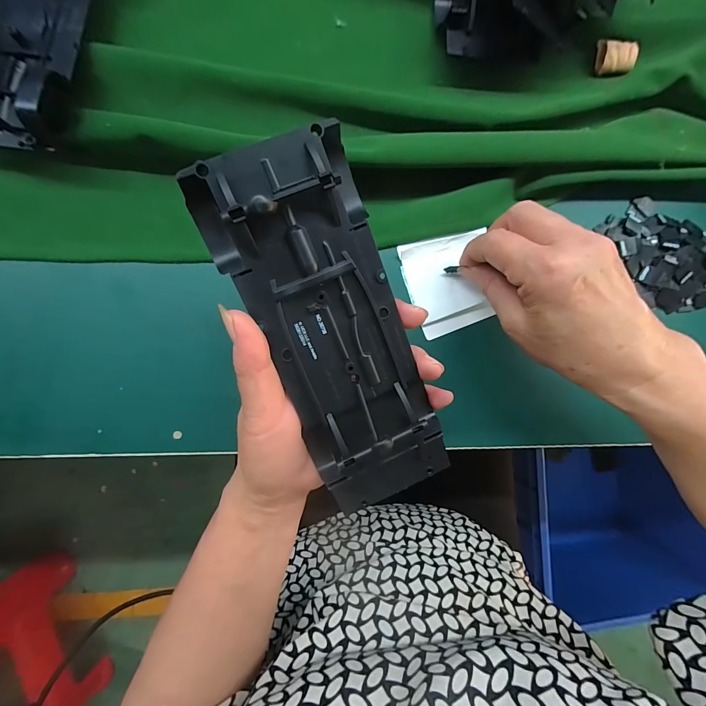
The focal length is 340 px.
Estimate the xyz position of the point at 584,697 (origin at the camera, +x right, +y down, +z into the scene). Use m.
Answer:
(0.121, 0.179, 0.176)

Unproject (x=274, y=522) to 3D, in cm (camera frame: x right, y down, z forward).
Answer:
(-4.9, 10.5, 21.0)

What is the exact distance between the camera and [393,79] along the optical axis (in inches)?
10.32

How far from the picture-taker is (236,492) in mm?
204

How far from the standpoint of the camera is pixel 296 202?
152mm

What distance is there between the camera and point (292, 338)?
0.164 metres

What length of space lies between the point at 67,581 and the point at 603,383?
124.1cm

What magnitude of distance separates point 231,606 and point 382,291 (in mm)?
213

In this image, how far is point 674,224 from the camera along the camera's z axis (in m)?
0.278

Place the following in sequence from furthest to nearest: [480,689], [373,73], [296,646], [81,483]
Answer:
[81,483]
[373,73]
[296,646]
[480,689]

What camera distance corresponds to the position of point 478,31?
247 millimetres

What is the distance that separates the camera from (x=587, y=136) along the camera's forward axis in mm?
246

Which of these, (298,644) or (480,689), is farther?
(298,644)

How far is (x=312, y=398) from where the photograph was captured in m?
0.175

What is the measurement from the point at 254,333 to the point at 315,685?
0.672 feet

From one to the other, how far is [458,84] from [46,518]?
1.383 m

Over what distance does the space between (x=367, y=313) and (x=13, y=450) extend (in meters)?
0.236

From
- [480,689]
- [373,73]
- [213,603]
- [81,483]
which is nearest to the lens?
[480,689]

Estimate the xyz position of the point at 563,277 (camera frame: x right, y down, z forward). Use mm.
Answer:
(106, -38, 171)

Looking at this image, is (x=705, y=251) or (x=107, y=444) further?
(x=705, y=251)

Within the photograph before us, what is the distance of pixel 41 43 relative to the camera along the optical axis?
0.210 m

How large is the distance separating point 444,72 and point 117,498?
3.719 feet
